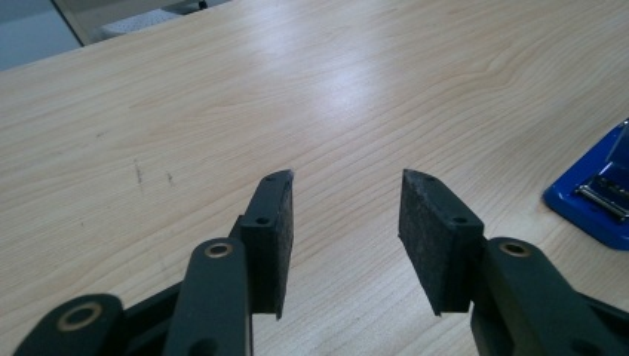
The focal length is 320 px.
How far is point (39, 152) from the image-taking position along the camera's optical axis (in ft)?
0.900

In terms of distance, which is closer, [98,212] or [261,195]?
[261,195]

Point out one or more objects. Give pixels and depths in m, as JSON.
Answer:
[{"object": "stapler", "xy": [594, 196], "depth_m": 0.181}]

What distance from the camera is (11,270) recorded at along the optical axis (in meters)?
0.200

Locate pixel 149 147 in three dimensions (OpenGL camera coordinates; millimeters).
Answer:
(-138, 26, -266)

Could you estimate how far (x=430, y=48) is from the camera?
1.086 ft

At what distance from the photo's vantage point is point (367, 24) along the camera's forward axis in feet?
1.242

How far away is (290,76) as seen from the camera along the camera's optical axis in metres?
0.319

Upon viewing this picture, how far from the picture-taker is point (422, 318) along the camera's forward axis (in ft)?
0.528

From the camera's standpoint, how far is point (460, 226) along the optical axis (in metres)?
0.073

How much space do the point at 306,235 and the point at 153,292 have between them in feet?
0.305

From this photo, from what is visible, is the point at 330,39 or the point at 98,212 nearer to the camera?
the point at 98,212

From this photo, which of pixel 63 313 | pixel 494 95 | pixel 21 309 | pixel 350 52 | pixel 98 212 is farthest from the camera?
pixel 350 52

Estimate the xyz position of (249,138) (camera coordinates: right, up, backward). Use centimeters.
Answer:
(-5.3, 3.2, -26.3)

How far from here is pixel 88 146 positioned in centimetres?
27.4

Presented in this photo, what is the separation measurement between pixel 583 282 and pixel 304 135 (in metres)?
0.195

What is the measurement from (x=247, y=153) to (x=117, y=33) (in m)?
1.262

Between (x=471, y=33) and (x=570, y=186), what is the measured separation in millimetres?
223
